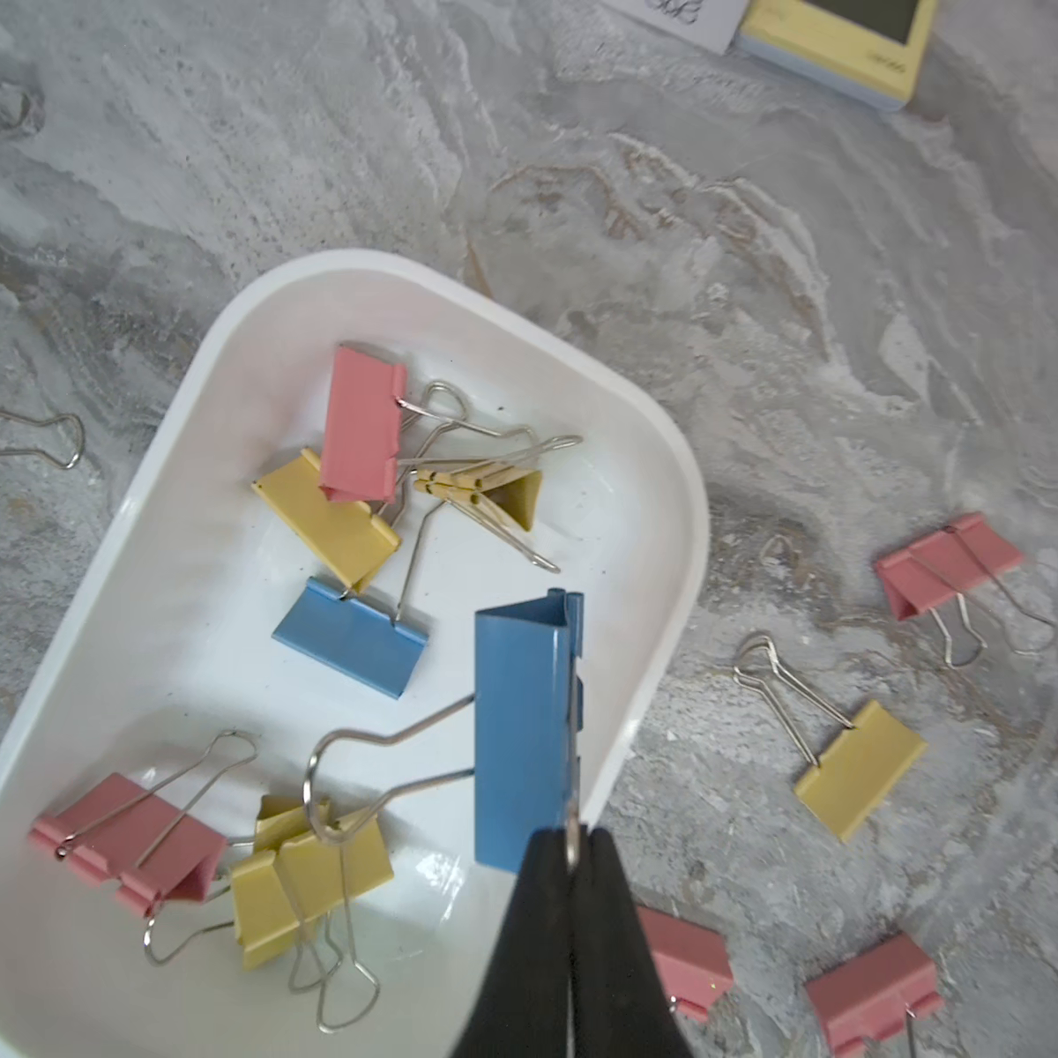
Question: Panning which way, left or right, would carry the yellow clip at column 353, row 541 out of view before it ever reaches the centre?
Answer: Right.

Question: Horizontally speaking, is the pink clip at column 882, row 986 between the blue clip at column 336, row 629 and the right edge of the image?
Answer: Yes.

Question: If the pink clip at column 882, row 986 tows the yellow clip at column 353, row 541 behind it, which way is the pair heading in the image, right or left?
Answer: Right.

